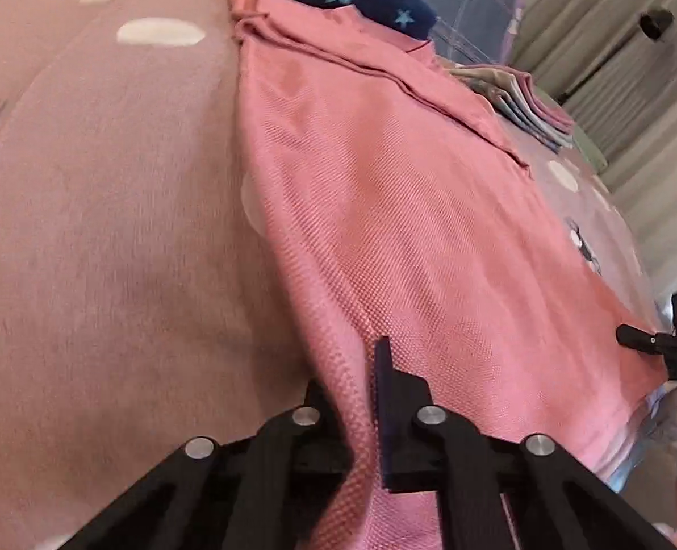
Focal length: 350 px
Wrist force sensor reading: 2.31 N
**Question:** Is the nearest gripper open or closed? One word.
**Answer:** closed

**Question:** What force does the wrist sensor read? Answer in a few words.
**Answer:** 2.31 N

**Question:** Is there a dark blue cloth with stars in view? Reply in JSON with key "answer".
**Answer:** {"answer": "yes"}

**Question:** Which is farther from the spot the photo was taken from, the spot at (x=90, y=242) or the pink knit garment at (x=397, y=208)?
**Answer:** Comparing how far the spot at (x=90, y=242) and the pink knit garment at (x=397, y=208) are from the camera, the farther is the pink knit garment.

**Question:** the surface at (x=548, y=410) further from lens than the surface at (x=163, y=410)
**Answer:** yes

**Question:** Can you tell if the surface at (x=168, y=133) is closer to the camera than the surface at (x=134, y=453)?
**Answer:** no

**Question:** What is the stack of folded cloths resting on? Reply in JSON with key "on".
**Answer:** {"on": "spotted dusty-pink cover"}

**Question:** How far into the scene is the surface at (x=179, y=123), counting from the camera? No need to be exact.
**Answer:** The camera depth at the surface at (x=179, y=123) is 14 cm.

